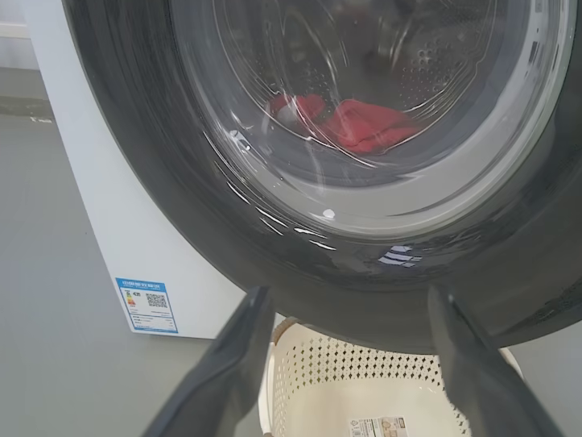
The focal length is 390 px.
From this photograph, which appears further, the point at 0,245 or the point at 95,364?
the point at 0,245

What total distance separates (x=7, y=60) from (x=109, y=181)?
1.103m

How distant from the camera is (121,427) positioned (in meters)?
0.489

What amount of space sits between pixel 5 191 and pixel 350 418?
0.812m

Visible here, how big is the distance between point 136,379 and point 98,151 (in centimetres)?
30.1

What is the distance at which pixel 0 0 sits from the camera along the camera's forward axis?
45.64 inches

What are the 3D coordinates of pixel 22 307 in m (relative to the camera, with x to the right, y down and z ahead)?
(-0.401, 0.135, 0.636)

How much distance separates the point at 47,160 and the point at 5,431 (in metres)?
0.661

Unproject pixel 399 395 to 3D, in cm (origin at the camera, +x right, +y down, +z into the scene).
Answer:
(15.5, 25.5, 53.0)

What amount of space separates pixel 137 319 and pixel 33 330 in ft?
0.490

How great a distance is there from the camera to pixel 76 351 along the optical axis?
57.6 centimetres

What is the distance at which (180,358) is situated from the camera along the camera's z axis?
0.570 meters

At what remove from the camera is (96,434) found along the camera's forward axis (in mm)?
481

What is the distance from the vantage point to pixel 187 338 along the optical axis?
23.63 inches

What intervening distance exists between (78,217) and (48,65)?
18.94 inches

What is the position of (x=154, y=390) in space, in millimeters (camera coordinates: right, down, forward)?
(-180, 228, 529)

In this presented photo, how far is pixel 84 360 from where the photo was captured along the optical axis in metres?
0.565

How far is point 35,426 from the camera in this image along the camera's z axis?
0.489 metres

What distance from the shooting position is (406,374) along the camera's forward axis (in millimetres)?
556
